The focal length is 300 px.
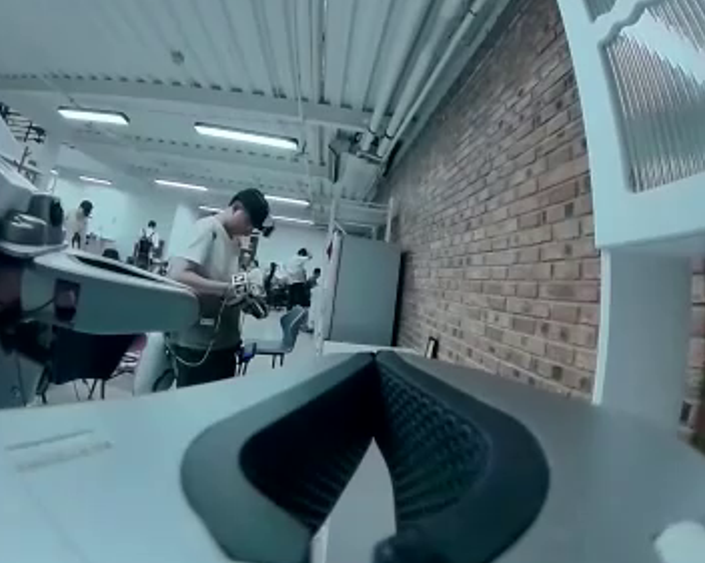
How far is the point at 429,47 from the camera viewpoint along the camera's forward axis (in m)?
1.281

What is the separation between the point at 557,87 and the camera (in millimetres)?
703

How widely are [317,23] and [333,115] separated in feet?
3.756

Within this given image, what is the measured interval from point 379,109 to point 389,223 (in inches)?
46.17

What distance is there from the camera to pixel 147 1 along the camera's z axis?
138.1cm

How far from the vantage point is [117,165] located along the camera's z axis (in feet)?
13.204

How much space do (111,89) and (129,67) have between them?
52.2 cm

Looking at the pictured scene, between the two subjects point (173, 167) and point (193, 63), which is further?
point (173, 167)

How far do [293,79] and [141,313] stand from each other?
2.913 meters

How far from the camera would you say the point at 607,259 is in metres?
0.325

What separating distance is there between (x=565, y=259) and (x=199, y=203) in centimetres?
497.0

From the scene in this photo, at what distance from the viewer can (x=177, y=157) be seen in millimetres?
3876

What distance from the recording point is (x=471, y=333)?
1.292 m

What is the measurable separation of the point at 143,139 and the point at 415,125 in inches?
163.08

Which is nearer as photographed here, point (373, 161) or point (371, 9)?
point (371, 9)

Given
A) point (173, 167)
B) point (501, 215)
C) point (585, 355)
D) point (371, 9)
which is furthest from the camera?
point (173, 167)

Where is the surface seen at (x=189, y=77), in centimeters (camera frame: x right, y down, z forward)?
(-175.2, -198.7, 244.7)

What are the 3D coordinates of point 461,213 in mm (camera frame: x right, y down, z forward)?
(562, -335, 1460)

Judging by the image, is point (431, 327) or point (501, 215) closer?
point (501, 215)

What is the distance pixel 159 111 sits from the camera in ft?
9.451

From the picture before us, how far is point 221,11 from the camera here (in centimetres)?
153.5

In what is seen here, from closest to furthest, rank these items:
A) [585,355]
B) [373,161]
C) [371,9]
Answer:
[585,355] → [371,9] → [373,161]

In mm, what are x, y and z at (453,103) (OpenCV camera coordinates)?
(635, -1094, 1594)
